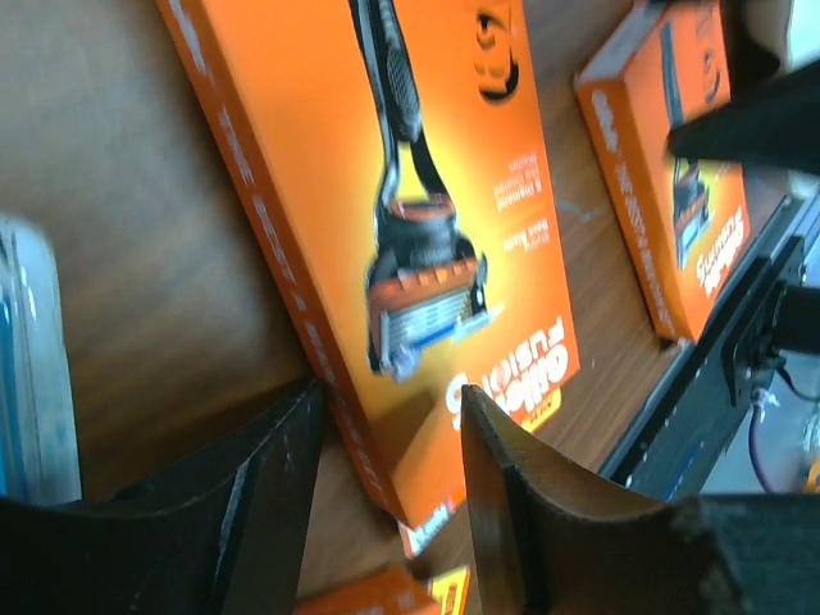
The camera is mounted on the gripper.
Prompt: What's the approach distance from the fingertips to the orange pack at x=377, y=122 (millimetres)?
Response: 38 mm.

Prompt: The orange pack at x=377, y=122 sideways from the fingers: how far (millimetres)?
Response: 2 mm to the left.

